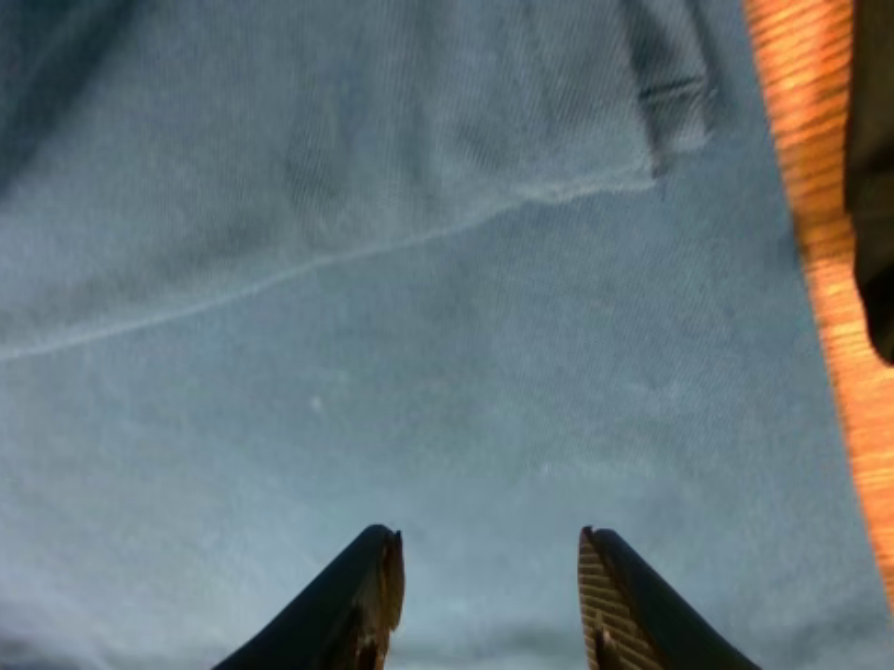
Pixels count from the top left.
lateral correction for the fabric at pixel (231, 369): left
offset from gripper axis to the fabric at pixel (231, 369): left by 8.4 cm and down by 2.1 cm
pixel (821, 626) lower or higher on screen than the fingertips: lower
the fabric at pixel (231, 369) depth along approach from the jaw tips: 10.0 cm
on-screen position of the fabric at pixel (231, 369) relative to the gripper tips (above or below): above
